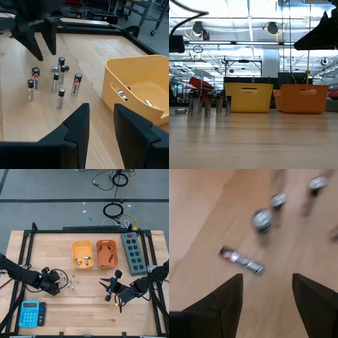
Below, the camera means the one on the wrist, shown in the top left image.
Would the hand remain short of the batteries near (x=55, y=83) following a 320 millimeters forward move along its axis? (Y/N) N
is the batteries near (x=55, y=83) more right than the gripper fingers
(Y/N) N
